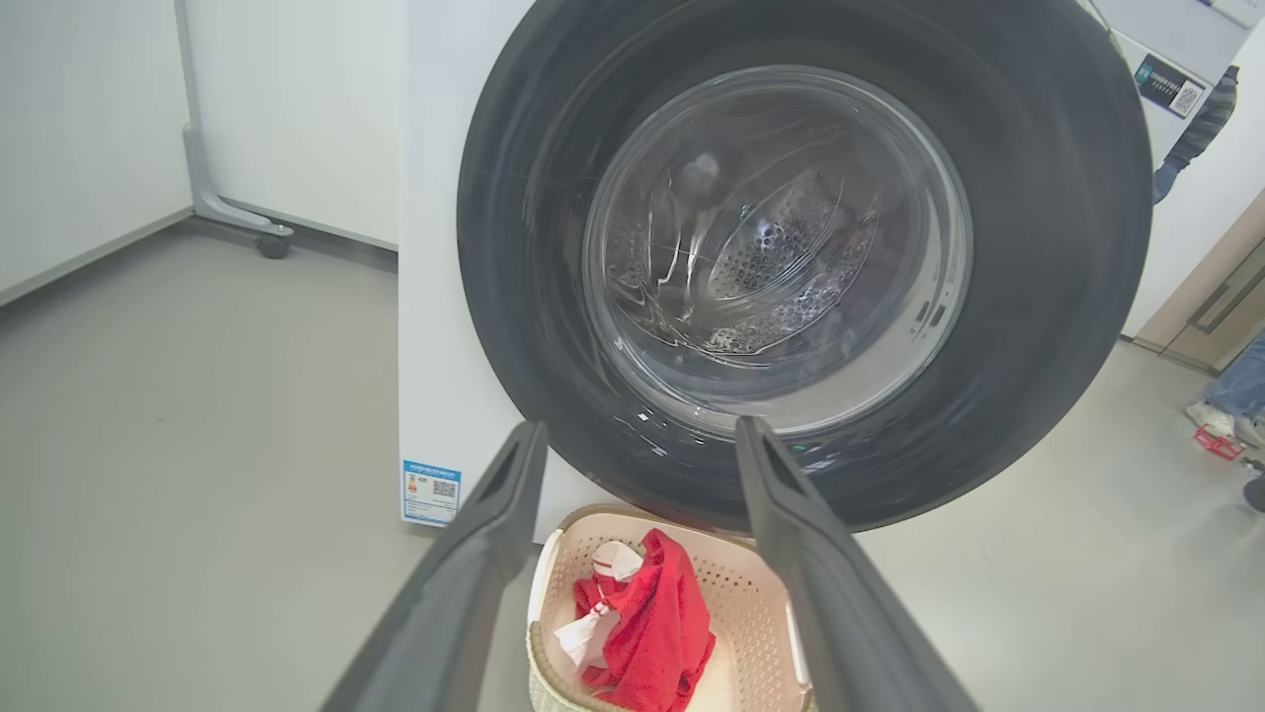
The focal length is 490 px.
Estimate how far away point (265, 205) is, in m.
0.915
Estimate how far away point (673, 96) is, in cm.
32.7
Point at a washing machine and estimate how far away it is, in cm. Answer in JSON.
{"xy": [779, 211], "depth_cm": 39.4}
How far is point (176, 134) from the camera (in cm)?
80.1
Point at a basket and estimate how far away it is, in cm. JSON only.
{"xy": [753, 680], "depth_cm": 48.8}
